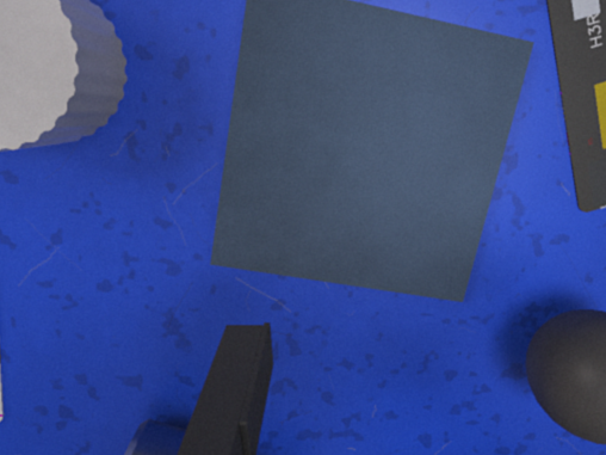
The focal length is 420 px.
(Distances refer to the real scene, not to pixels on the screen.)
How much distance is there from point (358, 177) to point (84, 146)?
3.26 inches

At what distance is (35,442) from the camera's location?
0.157 meters

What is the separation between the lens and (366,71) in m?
0.120

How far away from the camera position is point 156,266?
5.52 inches

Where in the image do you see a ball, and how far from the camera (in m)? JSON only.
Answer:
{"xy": [585, 379], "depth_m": 0.116}

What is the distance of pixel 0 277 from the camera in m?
0.141

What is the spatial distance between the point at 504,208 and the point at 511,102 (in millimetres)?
35

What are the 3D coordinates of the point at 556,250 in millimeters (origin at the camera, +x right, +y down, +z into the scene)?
(87, 8, 140)

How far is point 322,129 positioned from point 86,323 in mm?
100

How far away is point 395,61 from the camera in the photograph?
120 millimetres

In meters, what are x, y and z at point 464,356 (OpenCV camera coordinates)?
(0.058, 0.046, 0.151)

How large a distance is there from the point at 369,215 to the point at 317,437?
8.6 cm

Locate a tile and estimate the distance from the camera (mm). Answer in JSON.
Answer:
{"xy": [363, 142], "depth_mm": 126}

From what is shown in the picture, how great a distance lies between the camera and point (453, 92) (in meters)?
0.122

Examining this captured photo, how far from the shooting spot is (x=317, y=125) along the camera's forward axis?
4.91 inches

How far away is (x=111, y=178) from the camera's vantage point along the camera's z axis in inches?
5.21

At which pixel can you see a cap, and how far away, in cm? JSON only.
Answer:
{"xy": [25, 54], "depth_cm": 9.7}
